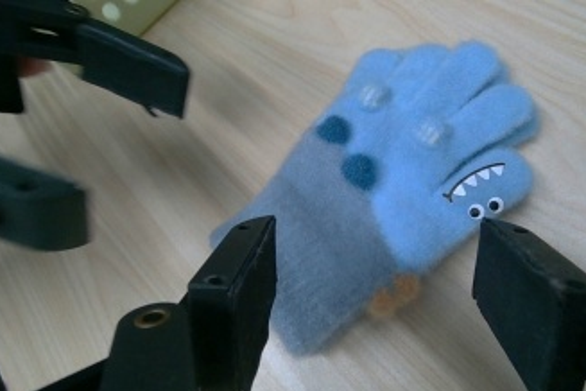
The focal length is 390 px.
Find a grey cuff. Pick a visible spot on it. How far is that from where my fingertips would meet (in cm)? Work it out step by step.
Where the fingertips would meet: pixel (368, 237), depth ≈ 11.2 cm
Grey cuff: pixel (318, 235), depth ≈ 14.6 cm
Forward = object depth − fingertip depth = 14.6 − 11.2 = 3.4 cm
Right of the fingertips ≈ -1.6 cm
Down from the fingertips ≈ 0.1 cm
Distance = √(forward² + right² + down²) = √(3.4² + (-1.6)² + 0.1²) = 3.8 cm
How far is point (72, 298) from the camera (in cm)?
19.3
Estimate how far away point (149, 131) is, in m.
0.22
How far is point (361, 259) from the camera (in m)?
0.14
